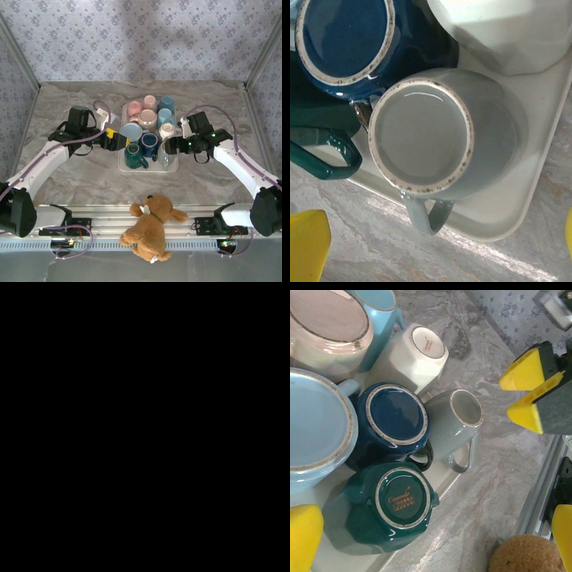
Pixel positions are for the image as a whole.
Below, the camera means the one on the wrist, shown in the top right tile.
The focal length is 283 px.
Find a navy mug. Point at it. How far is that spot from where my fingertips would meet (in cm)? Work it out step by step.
Where the fingertips would meet: at (447, 221), depth ≈ 9.3 cm
Navy mug: at (345, 24), depth ≈ 16.5 cm
Forward = object depth − fingertip depth = 16.5 − 9.3 = 7.2 cm
Right of the fingertips ≈ -5.9 cm
Down from the fingertips ≈ -8.9 cm
Distance = √(forward² + right² + down²) = √(7.2² + (-5.9)² + (-8.9)²) = 12.9 cm
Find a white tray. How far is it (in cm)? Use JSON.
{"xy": [518, 185], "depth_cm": 20.8}
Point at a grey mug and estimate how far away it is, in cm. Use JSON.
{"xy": [421, 132], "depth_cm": 12.9}
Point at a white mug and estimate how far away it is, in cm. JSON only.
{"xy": [508, 6], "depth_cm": 11.1}
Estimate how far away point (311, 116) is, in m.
0.201
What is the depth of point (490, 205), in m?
0.215
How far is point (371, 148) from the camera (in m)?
0.135
